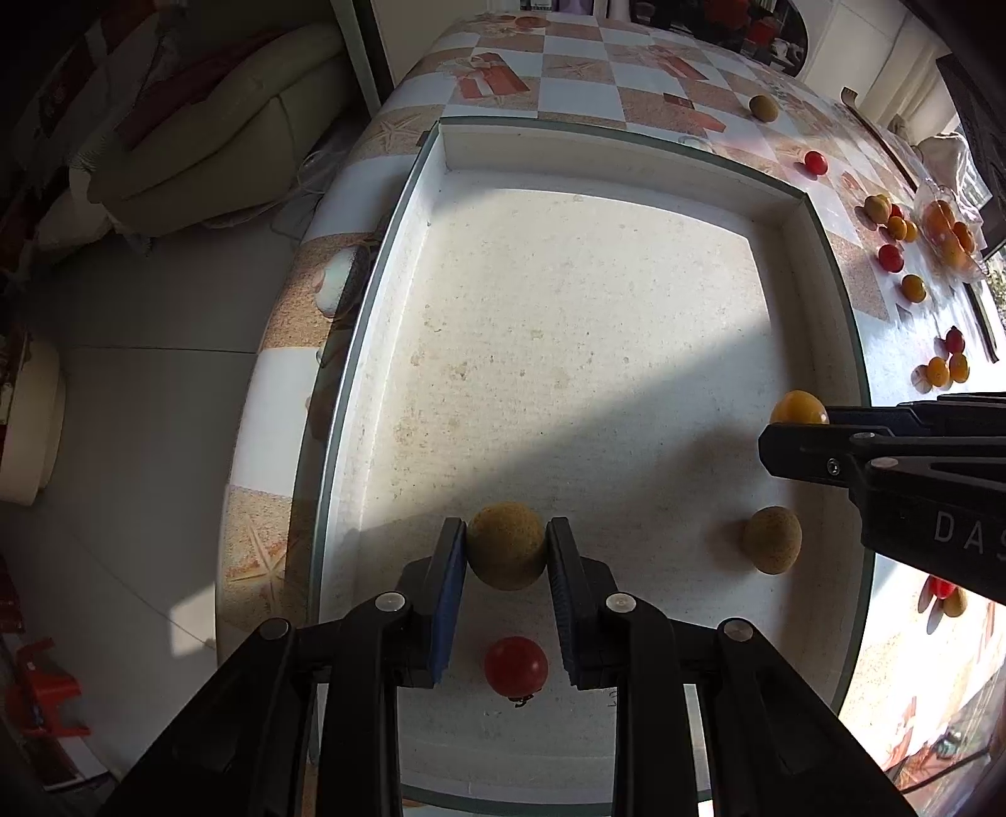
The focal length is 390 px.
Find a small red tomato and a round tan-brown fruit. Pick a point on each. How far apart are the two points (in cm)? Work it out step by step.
Small red tomato: at (515, 665), depth ≈ 11.0 cm
Round tan-brown fruit: at (504, 531), depth ≈ 11.0 cm
Offset across the image ≈ 4.8 cm
Depth offset = 11.0 − 11.0 = 0.0 cm
Straight-line distance = √(offset across the image² + depth offset²) = √(4.8² + 0.0²) = 4.8 cm
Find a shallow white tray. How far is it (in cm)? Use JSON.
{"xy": [588, 318], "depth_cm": 15.6}
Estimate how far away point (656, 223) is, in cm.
17.0
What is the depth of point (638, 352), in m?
0.152
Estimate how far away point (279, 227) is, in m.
0.896
